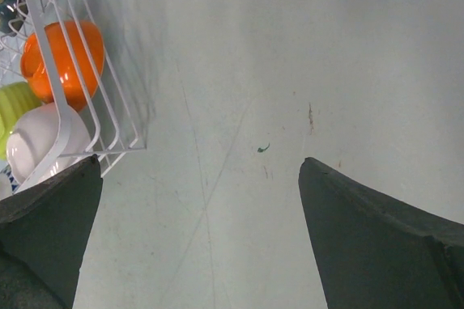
Prompt: Tell me the sideways offset of the bowl at (34, 72) relative to the end effector.
Response: left by 18.8 cm

Prompt: What distance separates the bowl at (34, 72) from the camera?
Response: 39.2 cm

